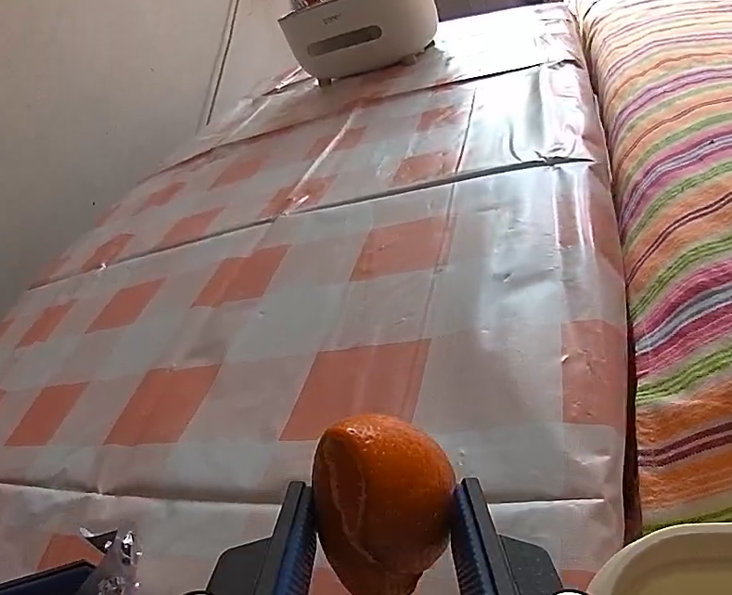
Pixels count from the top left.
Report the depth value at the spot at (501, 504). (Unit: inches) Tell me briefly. The distance from the camera to the spot at (501, 504) is 6.6 inches.
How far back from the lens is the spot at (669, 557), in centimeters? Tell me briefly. In this image, the depth of the spot at (669, 557) is roughly 12.5 centimeters.
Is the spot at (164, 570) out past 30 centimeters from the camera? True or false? False.
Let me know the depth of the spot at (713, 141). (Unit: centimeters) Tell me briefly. Along the camera's viewing axis, the spot at (713, 141) is 30.3 centimeters out.
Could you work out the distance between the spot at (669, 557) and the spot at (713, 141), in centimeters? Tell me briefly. The real-world distance between the spot at (669, 557) and the spot at (713, 141) is approximately 28.1 centimeters.
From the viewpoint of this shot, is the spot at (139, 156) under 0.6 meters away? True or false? False.
